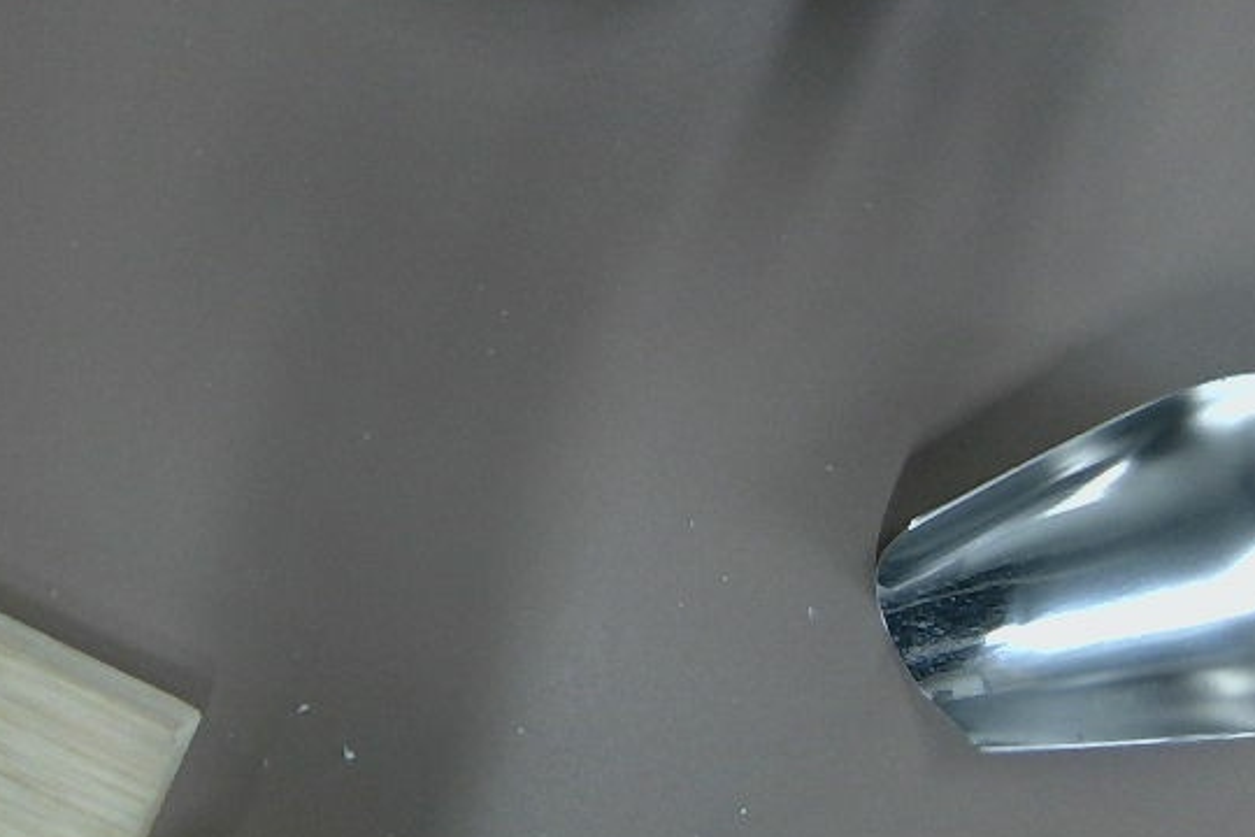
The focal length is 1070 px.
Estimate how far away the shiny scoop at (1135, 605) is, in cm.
30.2
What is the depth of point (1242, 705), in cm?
29.8
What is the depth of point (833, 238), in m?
0.31
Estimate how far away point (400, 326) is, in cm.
31.3
